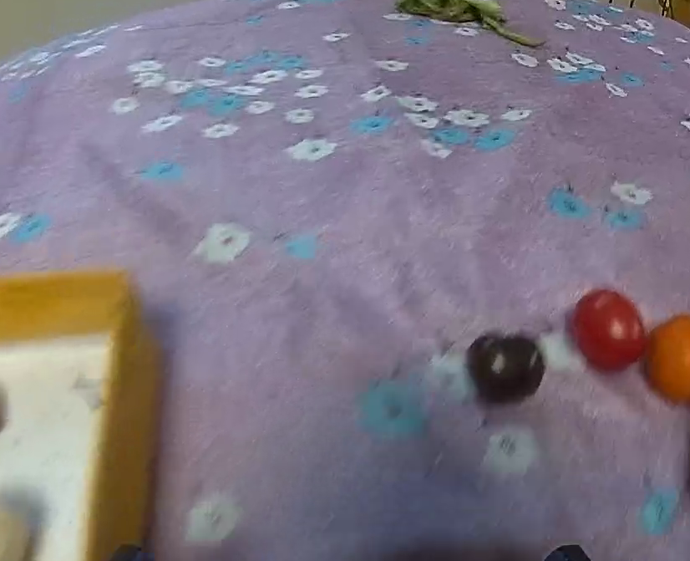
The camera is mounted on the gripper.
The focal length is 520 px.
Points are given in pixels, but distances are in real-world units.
**Distance, the spot at pixel (267, 196) to the spot at pixel (27, 165)? A rough figure will do.**
Roughly 185 mm

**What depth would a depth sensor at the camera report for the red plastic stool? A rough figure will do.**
I can't find the red plastic stool in this picture.

**What's the distance to the yellow box from the camera position? A rough figure will do.**
Roughly 145 mm

